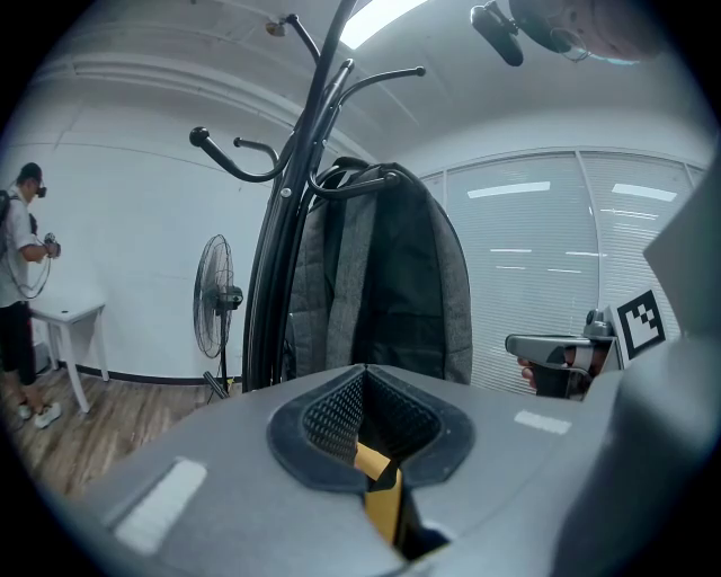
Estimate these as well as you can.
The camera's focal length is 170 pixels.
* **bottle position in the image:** not in view
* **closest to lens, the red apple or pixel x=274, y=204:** no red apple in this image
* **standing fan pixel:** x=214, y=311
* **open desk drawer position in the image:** not found
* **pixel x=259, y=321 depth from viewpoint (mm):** 173
